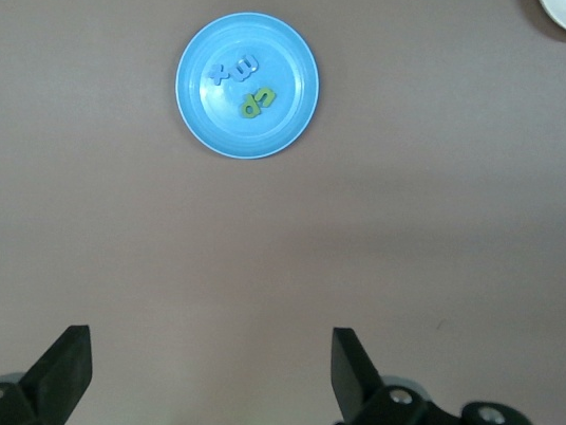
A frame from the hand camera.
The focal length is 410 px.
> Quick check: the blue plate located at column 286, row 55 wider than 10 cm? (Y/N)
Y
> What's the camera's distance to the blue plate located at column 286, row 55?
~57.5 cm
